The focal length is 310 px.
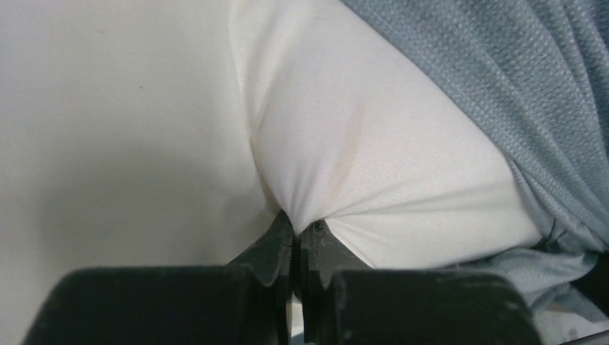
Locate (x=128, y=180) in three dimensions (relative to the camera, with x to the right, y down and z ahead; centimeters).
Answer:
(-8.6, 0.2, 14.8)

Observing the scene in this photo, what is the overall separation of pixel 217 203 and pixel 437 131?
0.125m

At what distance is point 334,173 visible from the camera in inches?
5.84

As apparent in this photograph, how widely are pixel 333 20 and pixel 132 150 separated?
11.7cm

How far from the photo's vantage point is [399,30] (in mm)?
160

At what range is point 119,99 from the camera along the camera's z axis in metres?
0.144

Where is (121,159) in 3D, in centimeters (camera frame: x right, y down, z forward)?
(-8.8, -0.8, 14.6)

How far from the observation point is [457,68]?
0.167 metres

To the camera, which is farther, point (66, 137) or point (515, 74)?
point (515, 74)

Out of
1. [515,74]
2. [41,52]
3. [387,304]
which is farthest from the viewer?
[515,74]

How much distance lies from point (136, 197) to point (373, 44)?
141 millimetres

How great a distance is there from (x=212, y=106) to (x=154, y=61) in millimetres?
33

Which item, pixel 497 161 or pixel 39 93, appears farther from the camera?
pixel 497 161

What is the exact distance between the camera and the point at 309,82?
148 mm

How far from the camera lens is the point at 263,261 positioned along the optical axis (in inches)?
3.24

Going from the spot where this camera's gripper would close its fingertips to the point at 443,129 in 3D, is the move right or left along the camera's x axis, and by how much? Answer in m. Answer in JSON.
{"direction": "right", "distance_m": 0.079}

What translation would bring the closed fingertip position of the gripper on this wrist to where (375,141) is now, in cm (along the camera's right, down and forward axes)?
(3.8, -3.6, 0.8)

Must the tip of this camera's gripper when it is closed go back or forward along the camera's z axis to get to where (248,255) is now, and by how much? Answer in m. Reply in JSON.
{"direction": "back", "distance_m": 0.062}

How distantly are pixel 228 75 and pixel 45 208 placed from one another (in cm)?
10.6

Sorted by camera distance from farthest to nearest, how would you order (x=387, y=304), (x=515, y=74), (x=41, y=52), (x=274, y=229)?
(x=515, y=74) → (x=41, y=52) → (x=274, y=229) → (x=387, y=304)

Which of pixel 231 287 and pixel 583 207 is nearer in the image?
pixel 231 287

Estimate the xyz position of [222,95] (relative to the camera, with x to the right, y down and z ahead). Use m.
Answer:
(-0.040, -0.039, 0.150)

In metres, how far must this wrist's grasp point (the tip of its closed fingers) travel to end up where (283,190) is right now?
0.015

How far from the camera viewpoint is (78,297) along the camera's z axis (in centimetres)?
3.2

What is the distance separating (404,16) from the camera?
6.31 inches

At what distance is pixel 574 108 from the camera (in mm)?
182
